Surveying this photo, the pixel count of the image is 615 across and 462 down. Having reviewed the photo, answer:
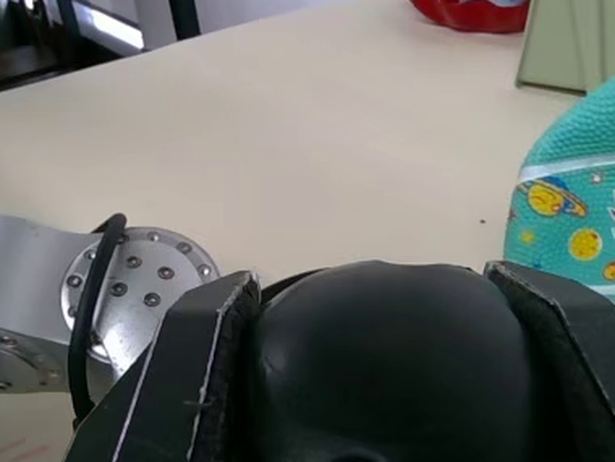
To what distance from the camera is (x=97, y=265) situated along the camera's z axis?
0.735 feet

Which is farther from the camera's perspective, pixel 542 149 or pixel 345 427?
pixel 542 149

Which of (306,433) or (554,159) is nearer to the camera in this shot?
(306,433)

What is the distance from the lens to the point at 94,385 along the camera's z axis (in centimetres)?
21.7

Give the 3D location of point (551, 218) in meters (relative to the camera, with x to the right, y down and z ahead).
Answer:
(0.094, -0.005, 0.243)

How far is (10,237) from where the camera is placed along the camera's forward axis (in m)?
0.234

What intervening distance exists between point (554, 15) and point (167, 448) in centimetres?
54.3

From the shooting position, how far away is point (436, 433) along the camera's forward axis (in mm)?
64

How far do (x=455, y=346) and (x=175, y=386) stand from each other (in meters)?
0.031

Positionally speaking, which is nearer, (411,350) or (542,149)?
(411,350)

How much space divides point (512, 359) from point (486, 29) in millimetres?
686

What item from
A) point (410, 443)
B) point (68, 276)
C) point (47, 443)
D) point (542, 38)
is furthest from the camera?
point (542, 38)

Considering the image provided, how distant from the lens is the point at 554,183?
9.58 inches

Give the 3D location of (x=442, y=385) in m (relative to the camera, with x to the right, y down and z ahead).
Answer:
(0.014, 0.016, 0.067)

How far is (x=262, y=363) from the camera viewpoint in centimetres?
7.4

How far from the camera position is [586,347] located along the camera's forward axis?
0.067 meters

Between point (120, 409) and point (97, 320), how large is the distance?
0.161 meters

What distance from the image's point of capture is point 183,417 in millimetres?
62

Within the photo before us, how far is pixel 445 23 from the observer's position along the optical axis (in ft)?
2.355

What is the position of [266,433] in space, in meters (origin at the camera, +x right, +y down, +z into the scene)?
(-0.005, 0.022, 0.068)

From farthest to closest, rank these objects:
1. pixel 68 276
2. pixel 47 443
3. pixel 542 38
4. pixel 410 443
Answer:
1. pixel 542 38
2. pixel 47 443
3. pixel 68 276
4. pixel 410 443

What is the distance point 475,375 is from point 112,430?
3.8 centimetres
